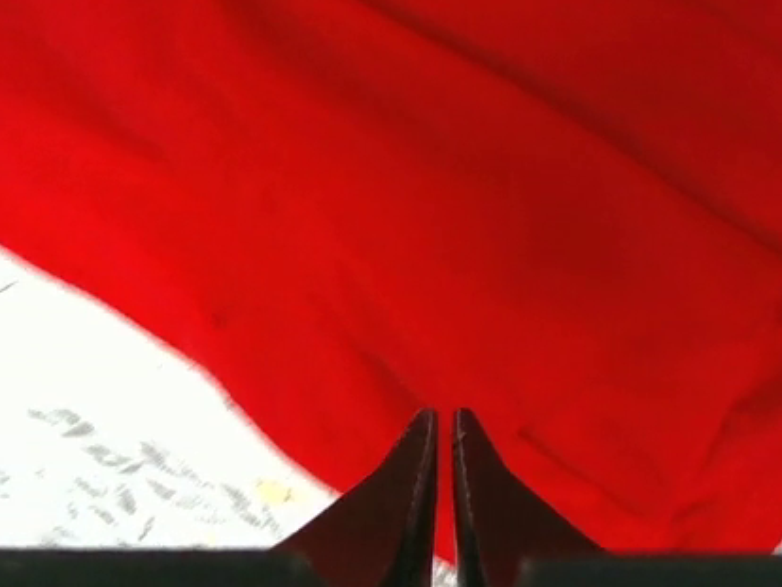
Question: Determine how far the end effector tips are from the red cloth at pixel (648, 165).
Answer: 6.8 cm

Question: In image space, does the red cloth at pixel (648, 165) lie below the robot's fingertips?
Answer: no

